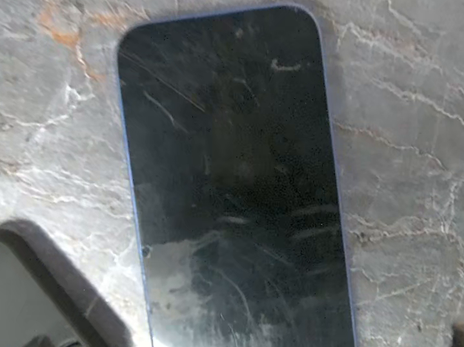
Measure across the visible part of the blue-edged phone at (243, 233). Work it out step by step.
Actual span ≈ 7.1 cm
Edges: (138, 245), (340, 223)
Apparent span = √((340 - 138)² + (245 - 223)²) = 203 px
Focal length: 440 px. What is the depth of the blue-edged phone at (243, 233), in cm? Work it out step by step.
Depth = focal length · actual span / apparent span = 440 · 7.1 / 203 = 15.4 cm
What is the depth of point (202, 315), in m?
0.155
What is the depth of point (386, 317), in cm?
16.3
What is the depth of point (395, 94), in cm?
16.2
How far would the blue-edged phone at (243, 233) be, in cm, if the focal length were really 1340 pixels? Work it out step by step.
Depth = focal length · actual span / apparent span = 1340 · 7.1 / 203 = 46.9 cm
